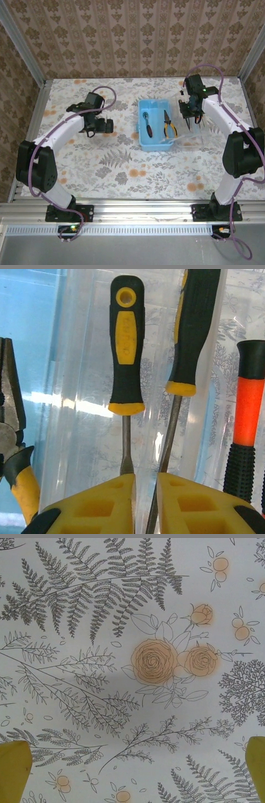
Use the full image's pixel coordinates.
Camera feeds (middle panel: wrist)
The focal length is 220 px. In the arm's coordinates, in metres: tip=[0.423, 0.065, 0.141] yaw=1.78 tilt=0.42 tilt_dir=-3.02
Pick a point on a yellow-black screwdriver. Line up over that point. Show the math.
Yellow-black screwdriver: pixel (192, 329)
Spot straight below the gripper: (140, 433)
Error right in the picture ≈ 0.021 m
Error up in the picture ≈ 0.066 m
Picture right, in the arm's axes = (cos(yaw), sin(yaw)) = (cos(1.78), sin(1.78)) = (-0.208, 0.978)
Picture up, in the arm's axes = (-sin(yaw), cos(yaw)) = (-0.978, -0.208)
Move = error right × picture right + error up × picture up = 0.021 × (-0.208, 0.978) + 0.066 × (-0.978, -0.208) = (-0.069, 0.007) m
Target = tip + move = (0.423, 0.065) + (-0.069, 0.007) = (0.354, 0.072) m
Length of the move = √((-0.069)² + 0.007²) = 0.069 m
Lined up already (within 0.02 m)? 0.069 ≥ 0.02, so no
